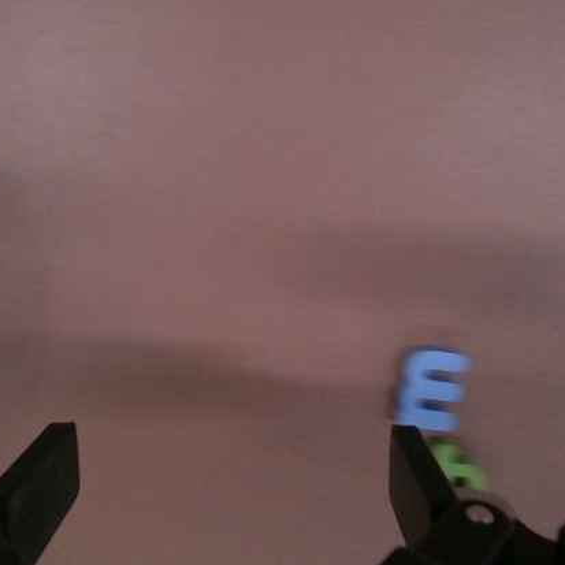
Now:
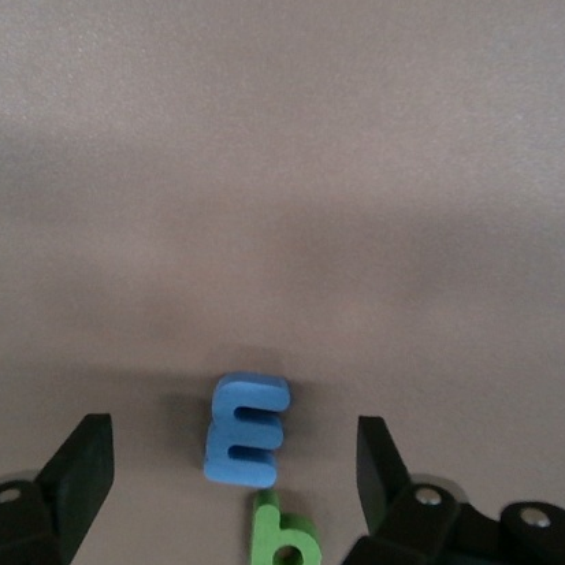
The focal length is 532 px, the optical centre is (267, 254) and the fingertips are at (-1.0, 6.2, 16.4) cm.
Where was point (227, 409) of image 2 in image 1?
[414, 371]
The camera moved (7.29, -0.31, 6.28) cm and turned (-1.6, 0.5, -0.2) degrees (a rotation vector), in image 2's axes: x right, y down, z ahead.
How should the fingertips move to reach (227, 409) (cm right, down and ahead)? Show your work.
Match in image 1: (414, 371)
Lens distortion: small
Without the rotation = (414, 371) rotated by (1.6, -0.5, 0.2) degrees = (408, 356)
Disparity in x = 408 - 227 = 181 px
Pixels from centre = 408 - 267 = 141 px
Depth = (focal length · move right - pixels from centre · move ahead) / disparity = (532 · 7.29 - 141 · 6.28) / 181 = (3878.28 - 885.48) / 181 = 2992.8 / 181 = 16.5 cm
Right of the camera = (x - centre x) · depth / focal length = (227 - 267) · 16.5 / 532 = -1.2 cm
Down from the camera = (y - centre y) · depth / focal length = (409 - 254) · 16.5 / 532 = 4.8 cm
From the fingertips = (right, down, depth) - fingertips = (-1.2, 4.8, 16.5) - (-1.0, 6.2, 16.4) = (-0.2, -1.4, 0.1) cm
Between the fingers? maybe
